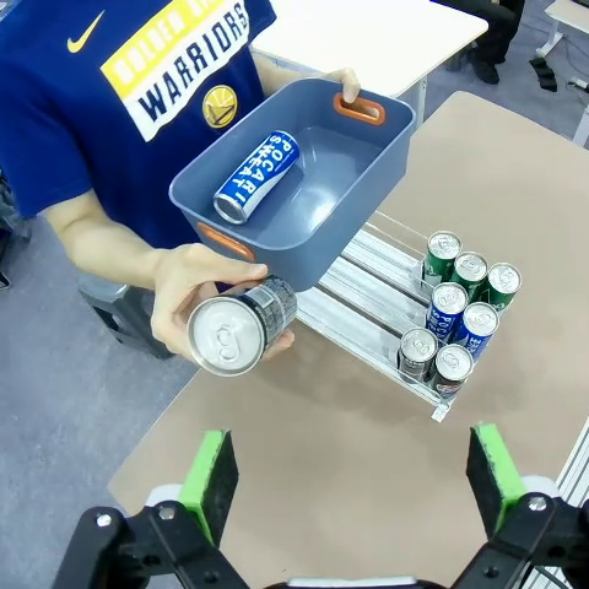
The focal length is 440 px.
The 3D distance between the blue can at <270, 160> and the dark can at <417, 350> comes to 32.6 centimetres.
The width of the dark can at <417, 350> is 4.6 centimetres.
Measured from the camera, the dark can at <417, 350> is 60.0 centimetres away.
